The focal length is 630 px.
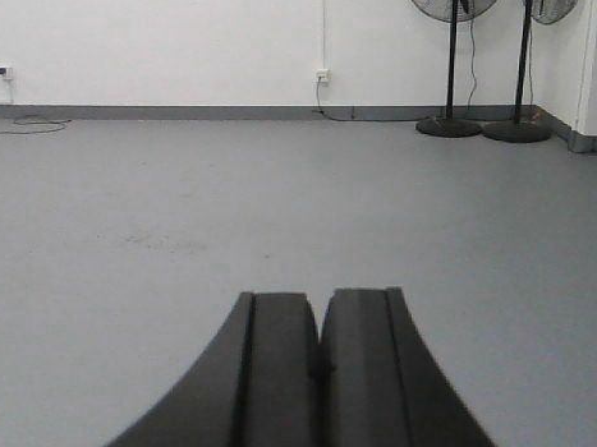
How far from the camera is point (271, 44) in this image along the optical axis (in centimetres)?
403.0

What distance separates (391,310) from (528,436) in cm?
147.2

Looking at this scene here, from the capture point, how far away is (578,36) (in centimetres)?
334.3

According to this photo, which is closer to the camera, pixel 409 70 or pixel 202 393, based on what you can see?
pixel 202 393

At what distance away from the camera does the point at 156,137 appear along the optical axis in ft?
12.62

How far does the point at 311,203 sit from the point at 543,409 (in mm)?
1449

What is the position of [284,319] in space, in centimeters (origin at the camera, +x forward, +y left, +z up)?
(13.5, 0.3, -2.0)

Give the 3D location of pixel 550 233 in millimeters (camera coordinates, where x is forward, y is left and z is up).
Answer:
(2446, -979, -37)

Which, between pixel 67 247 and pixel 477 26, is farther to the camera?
pixel 477 26

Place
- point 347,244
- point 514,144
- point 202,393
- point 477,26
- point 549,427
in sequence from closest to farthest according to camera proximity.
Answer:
1. point 202,393
2. point 549,427
3. point 347,244
4. point 514,144
5. point 477,26

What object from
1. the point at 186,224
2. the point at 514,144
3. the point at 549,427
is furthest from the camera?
the point at 514,144

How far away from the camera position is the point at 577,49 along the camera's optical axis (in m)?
3.37

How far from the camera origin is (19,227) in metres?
2.58

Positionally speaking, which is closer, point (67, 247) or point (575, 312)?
point (575, 312)

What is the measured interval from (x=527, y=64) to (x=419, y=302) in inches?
101.66

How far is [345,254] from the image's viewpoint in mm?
2299

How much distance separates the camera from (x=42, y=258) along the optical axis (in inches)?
91.52

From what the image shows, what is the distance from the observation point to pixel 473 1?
12.382 feet

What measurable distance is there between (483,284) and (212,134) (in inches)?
87.83

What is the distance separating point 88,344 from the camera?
5.943ft

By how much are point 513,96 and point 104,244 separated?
2.81 metres

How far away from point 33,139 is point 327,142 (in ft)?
5.79

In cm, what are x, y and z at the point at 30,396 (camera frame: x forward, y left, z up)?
(161.3, 65.4, -42.0)
